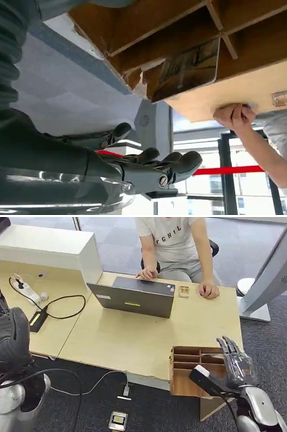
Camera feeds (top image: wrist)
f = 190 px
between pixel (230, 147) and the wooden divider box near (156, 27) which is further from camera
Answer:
pixel (230, 147)
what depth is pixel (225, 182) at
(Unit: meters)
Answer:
3.082 m
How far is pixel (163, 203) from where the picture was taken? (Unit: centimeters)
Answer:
376.4 cm
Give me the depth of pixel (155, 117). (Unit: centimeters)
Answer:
140.9 cm
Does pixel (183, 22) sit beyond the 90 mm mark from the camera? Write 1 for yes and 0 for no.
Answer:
1
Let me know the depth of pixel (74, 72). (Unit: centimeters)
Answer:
181.5 cm
